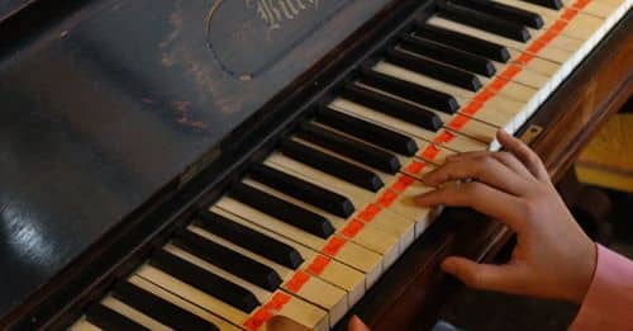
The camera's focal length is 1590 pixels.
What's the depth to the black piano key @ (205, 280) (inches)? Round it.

47

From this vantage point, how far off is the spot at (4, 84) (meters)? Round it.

1.10

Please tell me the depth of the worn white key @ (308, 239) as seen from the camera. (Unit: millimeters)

1229

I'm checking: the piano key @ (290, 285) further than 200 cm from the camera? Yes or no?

no

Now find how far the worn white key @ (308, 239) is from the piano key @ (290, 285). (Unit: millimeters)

53

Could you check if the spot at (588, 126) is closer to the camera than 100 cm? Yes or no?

no

